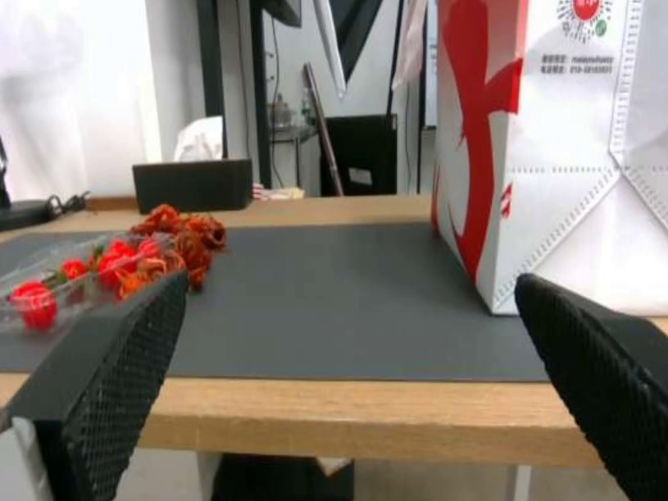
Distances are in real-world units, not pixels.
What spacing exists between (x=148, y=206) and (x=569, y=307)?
848 millimetres

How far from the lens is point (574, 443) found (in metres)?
0.226

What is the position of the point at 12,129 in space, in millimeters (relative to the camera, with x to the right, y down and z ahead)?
(-782, -220, 931)

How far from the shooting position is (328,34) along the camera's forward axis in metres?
1.315

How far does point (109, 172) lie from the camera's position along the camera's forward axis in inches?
34.96

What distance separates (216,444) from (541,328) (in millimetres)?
213

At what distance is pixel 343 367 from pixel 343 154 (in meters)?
2.662

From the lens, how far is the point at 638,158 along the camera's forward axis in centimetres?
31.9

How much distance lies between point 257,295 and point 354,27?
3.761 feet

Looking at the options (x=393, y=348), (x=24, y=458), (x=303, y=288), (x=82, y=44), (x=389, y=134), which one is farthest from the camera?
(x=389, y=134)

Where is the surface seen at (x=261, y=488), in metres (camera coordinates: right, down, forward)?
(-0.223, 0.543, 1.186)

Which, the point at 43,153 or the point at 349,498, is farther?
the point at 349,498

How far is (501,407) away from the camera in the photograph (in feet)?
0.804

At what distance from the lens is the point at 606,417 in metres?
0.088

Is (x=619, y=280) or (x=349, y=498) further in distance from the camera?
(x=349, y=498)

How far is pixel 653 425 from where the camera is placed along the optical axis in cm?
7.5

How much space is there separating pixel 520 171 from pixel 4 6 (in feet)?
3.643

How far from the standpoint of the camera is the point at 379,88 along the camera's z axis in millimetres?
2843

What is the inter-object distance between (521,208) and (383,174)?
2386 millimetres

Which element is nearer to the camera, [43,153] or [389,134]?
[43,153]

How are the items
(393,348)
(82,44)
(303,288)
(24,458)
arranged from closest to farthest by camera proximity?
1. (24,458)
2. (393,348)
3. (303,288)
4. (82,44)

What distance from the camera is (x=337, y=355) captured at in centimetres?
30.8

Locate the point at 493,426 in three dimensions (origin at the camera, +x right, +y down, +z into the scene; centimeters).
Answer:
(9.2, 7.6, 23.1)
